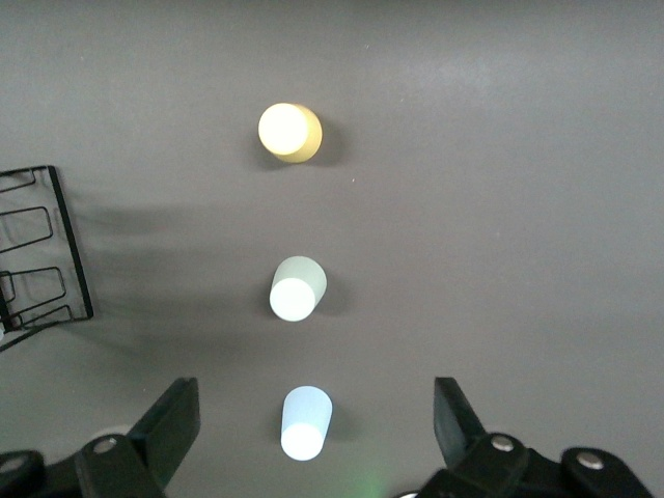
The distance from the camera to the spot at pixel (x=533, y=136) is 53.3cm.
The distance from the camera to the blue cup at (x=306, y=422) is 53.8cm.
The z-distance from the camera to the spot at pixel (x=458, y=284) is 57.9cm.
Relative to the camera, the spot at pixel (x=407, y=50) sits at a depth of 51.4cm.
